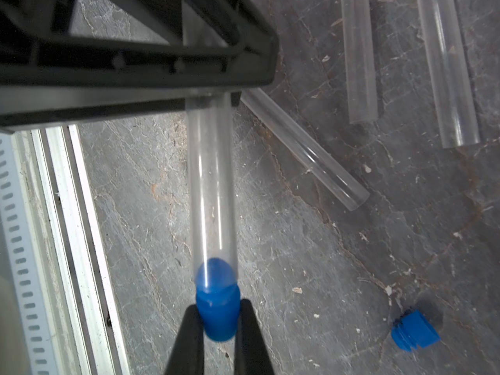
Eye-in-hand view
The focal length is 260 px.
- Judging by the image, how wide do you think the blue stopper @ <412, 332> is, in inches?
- Best guess: 0.8 in.
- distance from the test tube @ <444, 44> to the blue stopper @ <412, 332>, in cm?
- I get 15.3 cm.
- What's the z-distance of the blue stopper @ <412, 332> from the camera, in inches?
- 5.9 in.
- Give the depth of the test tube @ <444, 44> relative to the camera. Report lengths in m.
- Around 0.148 m.
